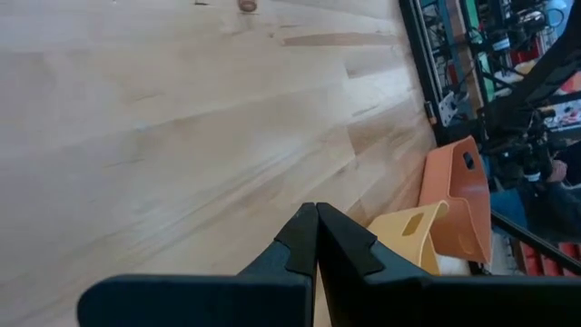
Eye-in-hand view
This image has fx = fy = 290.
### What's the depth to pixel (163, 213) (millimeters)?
167

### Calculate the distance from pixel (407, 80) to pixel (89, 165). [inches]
21.6

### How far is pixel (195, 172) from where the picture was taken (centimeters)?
18.7

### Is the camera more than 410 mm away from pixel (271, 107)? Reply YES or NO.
NO

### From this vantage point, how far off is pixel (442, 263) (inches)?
21.3

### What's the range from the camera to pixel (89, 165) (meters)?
0.143

